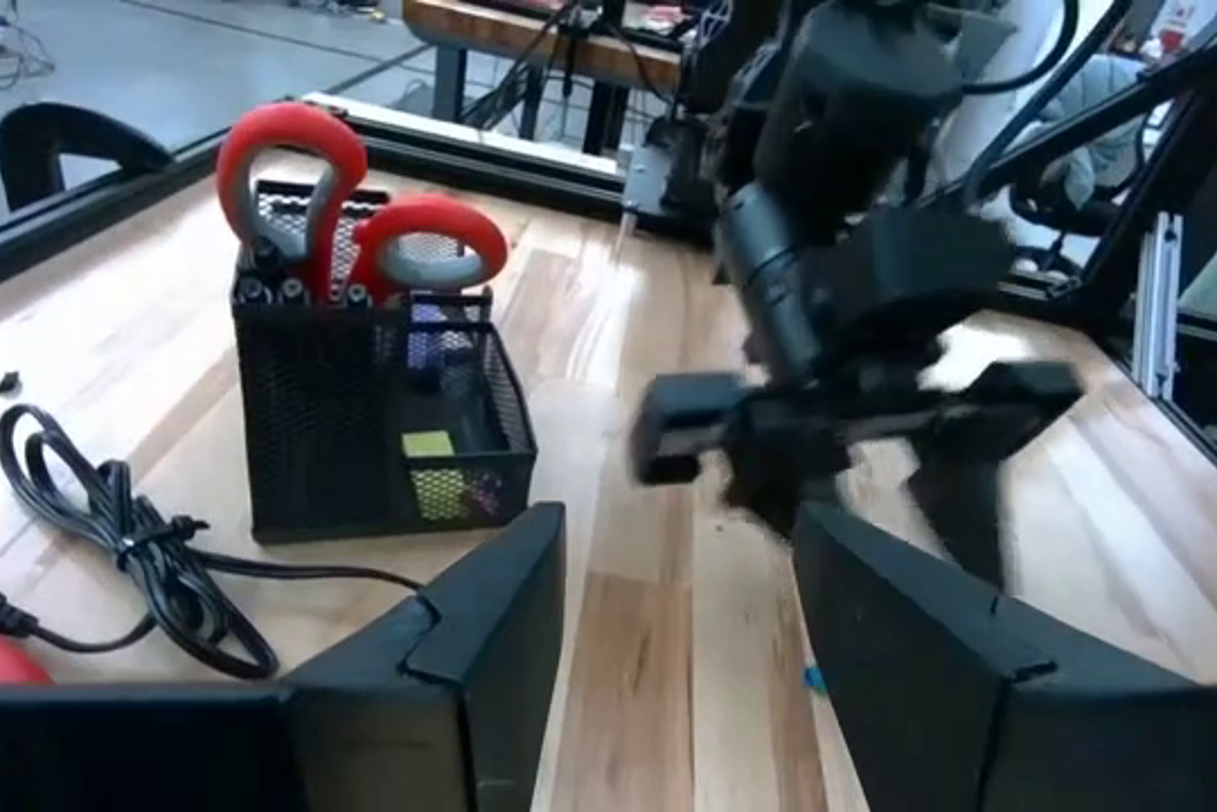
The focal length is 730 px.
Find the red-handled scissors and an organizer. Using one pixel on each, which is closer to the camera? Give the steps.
Red-handled scissors: at (296, 125), depth ≈ 18.7 cm
Organizer: at (386, 418), depth ≈ 25.6 cm
Comparison: 18.7 < 25.6
Answer: red-handled scissors
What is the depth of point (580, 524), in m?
0.313
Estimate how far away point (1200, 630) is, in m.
0.338
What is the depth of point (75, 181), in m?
0.469
